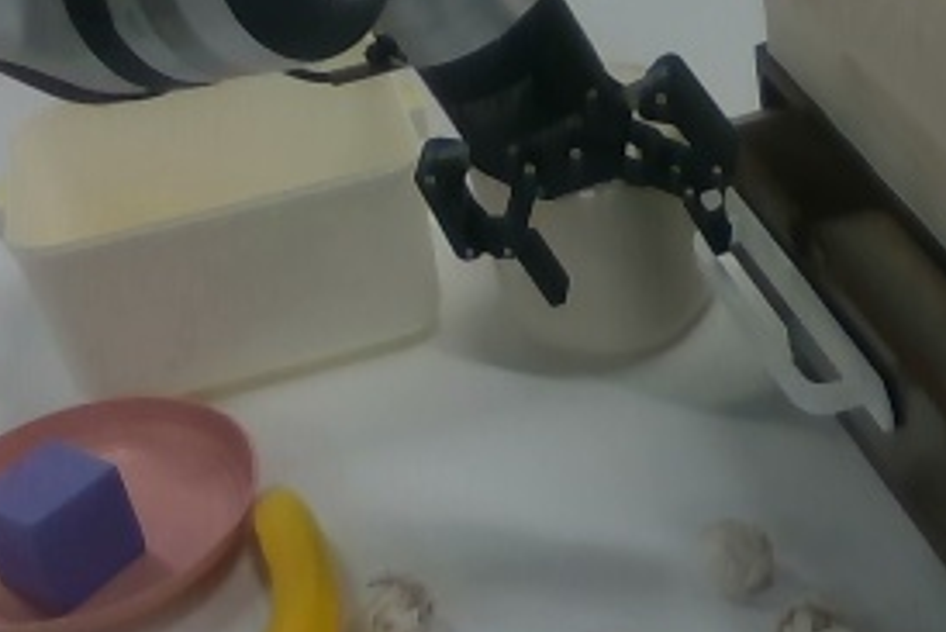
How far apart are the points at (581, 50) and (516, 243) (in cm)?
11.7
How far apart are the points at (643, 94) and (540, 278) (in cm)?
12.4
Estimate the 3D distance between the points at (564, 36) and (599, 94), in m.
0.035
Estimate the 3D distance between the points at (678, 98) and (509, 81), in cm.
8.0
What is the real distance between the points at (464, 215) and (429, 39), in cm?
13.1
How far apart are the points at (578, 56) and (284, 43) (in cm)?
17.9
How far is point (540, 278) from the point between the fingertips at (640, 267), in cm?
5.0
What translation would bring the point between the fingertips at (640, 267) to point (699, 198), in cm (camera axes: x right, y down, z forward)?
2.9, -3.3, -4.2
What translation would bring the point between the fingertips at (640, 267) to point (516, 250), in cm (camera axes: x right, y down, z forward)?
-6.1, -0.8, -1.6
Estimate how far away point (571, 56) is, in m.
0.941
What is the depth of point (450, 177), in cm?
100.6
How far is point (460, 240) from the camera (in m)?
1.023
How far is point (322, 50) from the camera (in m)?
0.817
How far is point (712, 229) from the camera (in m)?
1.004
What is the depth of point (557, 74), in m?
0.936
